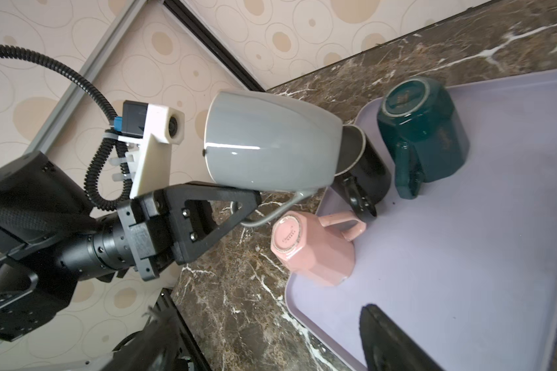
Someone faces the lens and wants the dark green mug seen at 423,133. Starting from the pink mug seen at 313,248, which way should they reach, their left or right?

left

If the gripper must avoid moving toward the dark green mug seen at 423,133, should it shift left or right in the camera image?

left

